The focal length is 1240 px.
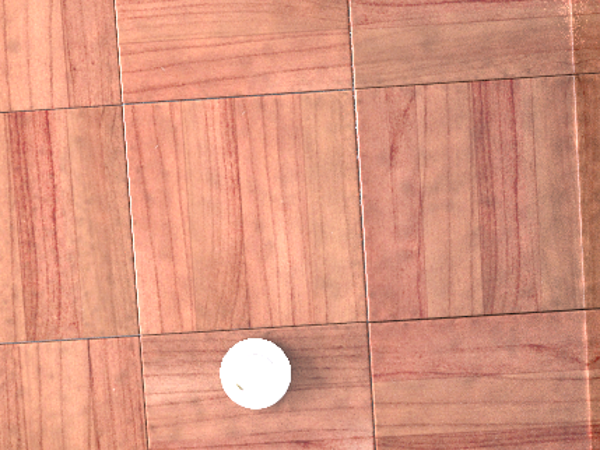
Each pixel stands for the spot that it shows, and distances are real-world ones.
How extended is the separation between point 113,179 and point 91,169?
1.3 inches

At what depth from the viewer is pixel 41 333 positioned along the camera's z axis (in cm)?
172

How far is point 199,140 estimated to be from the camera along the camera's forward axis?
1.70 meters

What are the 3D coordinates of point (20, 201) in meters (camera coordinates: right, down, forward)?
(-0.38, -0.03, 1.72)

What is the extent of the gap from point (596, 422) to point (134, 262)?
0.66 meters

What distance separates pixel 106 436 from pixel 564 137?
29.6 inches

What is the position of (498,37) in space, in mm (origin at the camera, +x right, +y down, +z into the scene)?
(266, -251, 1674)

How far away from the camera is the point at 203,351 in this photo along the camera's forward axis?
171 cm

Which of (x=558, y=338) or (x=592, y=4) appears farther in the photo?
(x=558, y=338)

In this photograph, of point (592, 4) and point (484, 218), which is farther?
point (484, 218)

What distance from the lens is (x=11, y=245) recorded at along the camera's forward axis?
172 centimetres

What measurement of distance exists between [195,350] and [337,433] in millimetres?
229

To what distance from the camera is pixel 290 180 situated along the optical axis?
5.57 ft

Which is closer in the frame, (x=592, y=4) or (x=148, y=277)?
(x=592, y=4)

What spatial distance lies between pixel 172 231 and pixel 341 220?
0.23 metres

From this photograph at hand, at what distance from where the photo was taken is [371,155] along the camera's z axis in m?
1.68

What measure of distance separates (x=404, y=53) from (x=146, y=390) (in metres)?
0.58

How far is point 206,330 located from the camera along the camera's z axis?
171 centimetres

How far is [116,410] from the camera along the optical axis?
5.64ft

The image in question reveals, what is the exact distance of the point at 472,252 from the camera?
66.3 inches

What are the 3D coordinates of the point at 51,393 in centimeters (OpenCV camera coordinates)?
(-35, 23, 172)
